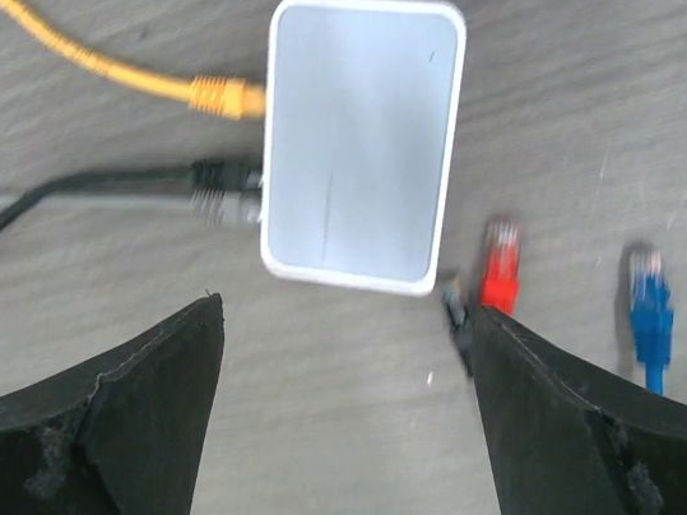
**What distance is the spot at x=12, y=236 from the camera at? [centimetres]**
26.9

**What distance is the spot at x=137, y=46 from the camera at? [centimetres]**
23.2

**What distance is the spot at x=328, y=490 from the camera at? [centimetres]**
27.0

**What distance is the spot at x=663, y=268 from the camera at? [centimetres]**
21.2

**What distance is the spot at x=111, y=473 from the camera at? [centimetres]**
8.5

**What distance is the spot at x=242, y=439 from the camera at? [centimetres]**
27.2

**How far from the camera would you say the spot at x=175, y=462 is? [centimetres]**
11.3

